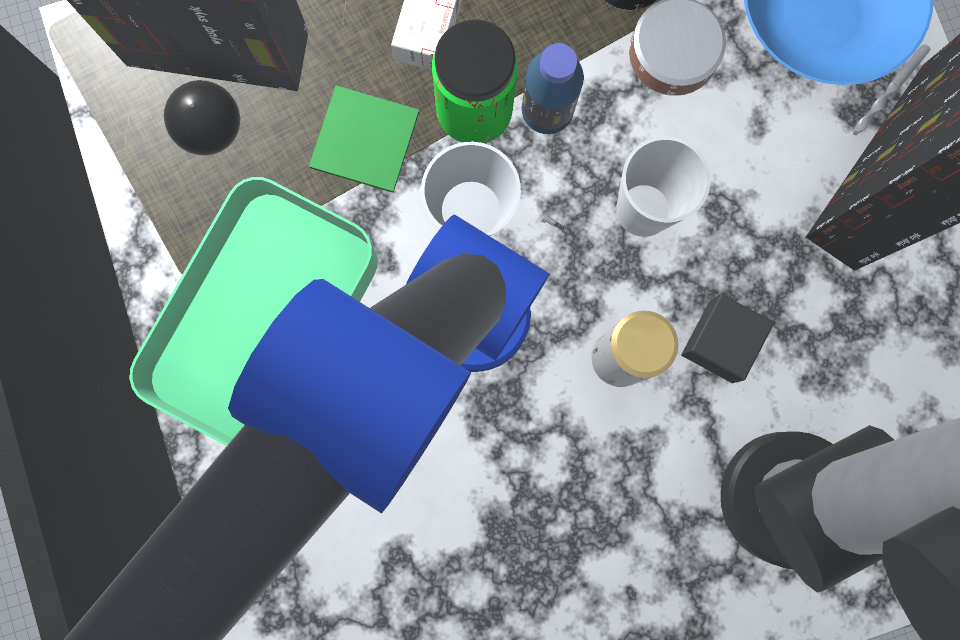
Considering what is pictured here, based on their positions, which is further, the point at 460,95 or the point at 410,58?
the point at 410,58

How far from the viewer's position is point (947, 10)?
181.0 cm

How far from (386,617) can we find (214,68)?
20.43 inches

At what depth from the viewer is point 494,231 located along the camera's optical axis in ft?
2.743

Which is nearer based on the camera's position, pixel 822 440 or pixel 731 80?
pixel 822 440

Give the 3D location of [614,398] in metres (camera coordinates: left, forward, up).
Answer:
(-0.123, 0.895, -0.072)

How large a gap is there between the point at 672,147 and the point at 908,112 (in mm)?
211

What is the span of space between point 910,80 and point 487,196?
0.420 meters

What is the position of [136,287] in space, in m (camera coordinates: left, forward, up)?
(0.316, 0.904, 0.030)

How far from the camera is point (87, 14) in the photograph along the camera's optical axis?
81.3cm

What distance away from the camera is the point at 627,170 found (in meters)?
0.830

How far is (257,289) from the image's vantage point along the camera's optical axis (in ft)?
2.950

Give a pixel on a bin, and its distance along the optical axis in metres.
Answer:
(242,298), 0.898 metres

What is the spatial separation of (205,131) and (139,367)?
0.701ft

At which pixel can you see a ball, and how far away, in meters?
(202, 117), 0.856 meters

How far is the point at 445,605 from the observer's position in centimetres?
87.1

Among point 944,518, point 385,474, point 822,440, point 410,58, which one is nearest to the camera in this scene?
point 385,474

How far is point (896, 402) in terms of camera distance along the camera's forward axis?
0.897 meters

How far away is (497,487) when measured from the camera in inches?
34.81
